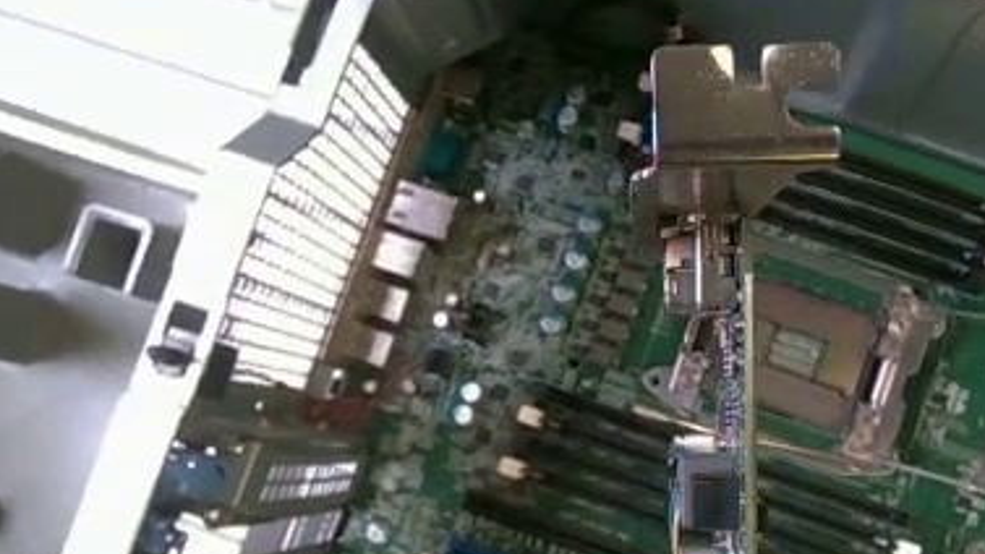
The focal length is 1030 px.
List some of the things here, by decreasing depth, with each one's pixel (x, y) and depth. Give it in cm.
- black RAM slot: [873, 249], 39.9 cm
- black RAM slot: [586, 453], 39.8 cm
- black RAM slot: [557, 476], 39.8 cm
- black RAM slot: [576, 406], 39.7 cm
- black RAM slot: [628, 442], 39.6 cm
- CPU socket: [839, 372], 39.4 cm
- black RAM slot: [792, 476], 39.3 cm
- black RAM slot: [813, 503], 39.1 cm

